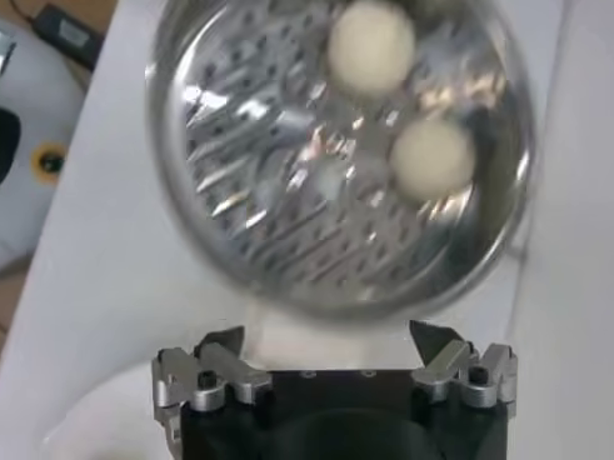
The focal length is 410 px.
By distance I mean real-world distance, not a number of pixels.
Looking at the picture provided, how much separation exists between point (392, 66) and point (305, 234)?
154mm

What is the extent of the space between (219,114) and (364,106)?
12.4 centimetres

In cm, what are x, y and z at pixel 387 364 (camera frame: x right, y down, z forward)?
(10.0, 16.7, 50.9)

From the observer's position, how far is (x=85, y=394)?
420 millimetres

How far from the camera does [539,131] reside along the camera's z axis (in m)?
0.605

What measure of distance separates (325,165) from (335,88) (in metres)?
0.067

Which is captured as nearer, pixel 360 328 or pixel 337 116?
pixel 360 328

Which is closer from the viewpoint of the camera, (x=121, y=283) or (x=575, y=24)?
(x=121, y=283)

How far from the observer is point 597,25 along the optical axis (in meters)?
0.576

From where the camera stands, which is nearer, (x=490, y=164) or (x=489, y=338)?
(x=490, y=164)

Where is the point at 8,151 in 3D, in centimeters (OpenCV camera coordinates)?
(-61.5, -16.1, 84.6)

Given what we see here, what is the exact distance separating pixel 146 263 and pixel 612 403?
52.0cm

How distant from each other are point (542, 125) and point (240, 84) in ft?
1.584

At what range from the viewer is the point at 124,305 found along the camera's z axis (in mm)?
440

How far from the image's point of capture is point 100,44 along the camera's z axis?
43.70 inches

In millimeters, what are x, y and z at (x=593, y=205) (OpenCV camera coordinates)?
(361, -31, 512)

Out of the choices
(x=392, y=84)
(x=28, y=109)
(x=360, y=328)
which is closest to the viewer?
(x=360, y=328)

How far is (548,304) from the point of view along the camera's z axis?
0.524 meters

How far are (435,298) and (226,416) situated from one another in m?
0.209

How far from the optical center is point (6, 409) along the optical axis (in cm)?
40.5

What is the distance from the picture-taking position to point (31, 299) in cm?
41.9

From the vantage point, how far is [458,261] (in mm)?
332

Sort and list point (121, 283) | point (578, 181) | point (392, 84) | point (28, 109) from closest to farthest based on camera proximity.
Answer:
point (392, 84) → point (121, 283) → point (578, 181) → point (28, 109)
